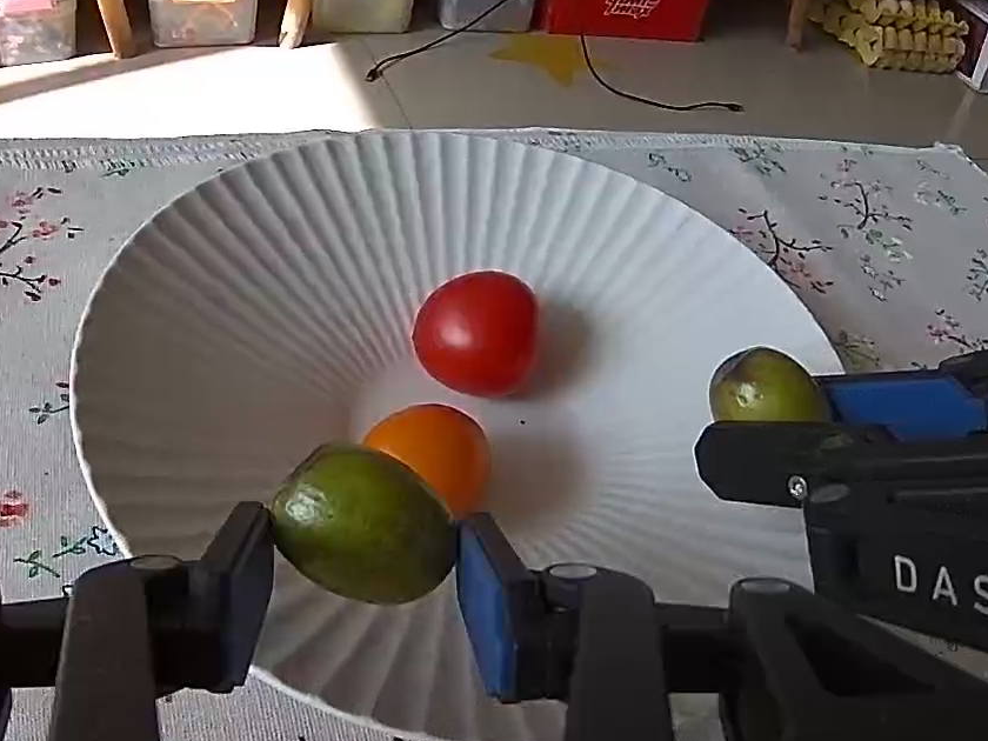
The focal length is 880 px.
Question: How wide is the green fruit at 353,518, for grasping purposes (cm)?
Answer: Looks like 3.1cm.

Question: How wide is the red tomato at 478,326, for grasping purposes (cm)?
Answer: Looks like 3.6cm.

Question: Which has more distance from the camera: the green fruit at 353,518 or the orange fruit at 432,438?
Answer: Probably the orange fruit.

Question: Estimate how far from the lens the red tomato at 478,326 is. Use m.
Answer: Approximately 0.244m.

